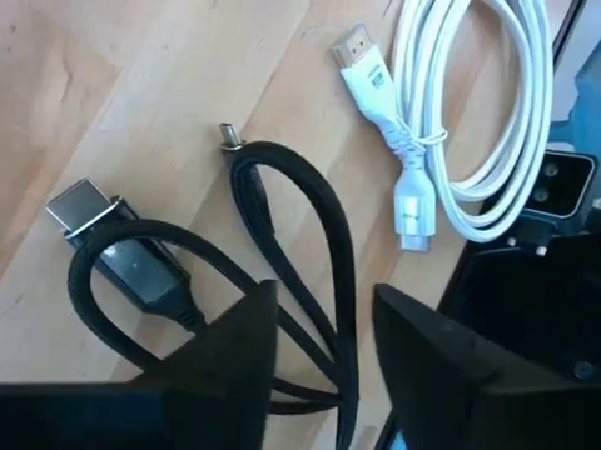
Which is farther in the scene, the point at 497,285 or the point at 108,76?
the point at 497,285

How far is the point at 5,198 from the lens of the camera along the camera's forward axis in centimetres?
10.6

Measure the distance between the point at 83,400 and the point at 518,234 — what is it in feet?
0.902

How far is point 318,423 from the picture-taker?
0.222 meters

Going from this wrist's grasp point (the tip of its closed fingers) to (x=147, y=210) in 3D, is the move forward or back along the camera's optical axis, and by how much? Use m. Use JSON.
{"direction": "forward", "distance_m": 0.023}

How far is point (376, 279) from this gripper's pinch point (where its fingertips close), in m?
0.121

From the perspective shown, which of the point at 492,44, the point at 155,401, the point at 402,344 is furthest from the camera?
the point at 492,44

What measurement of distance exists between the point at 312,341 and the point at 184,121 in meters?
0.108

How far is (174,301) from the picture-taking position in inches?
5.28

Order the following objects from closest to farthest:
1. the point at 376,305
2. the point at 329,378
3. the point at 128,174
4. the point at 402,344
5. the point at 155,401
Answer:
the point at 155,401
the point at 402,344
the point at 376,305
the point at 128,174
the point at 329,378

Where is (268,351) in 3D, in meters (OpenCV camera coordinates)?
(-0.007, 0.027, 0.086)

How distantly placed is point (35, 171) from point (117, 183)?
0.022 m

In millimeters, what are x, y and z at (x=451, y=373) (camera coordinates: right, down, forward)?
(24, 24, 64)

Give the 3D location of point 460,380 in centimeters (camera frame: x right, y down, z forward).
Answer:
(2.4, 2.4, 6.2)

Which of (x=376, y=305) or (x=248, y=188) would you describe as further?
(x=248, y=188)

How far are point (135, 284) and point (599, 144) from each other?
0.899ft

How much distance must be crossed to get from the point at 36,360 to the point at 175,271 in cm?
4.9

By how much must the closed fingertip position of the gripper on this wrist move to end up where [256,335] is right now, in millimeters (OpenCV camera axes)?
(-15, 1, -34)

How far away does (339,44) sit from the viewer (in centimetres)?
16.6

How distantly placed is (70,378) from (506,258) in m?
0.256

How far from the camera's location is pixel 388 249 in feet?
0.744

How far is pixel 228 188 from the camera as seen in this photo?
0.152m

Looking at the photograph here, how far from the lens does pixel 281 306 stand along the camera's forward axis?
17.1 centimetres

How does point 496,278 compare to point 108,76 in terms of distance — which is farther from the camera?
point 496,278

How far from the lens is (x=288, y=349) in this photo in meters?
0.193

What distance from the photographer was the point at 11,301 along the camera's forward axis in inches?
4.43

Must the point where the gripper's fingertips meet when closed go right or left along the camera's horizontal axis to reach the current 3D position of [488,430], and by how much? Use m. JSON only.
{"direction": "right", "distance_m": 0.019}
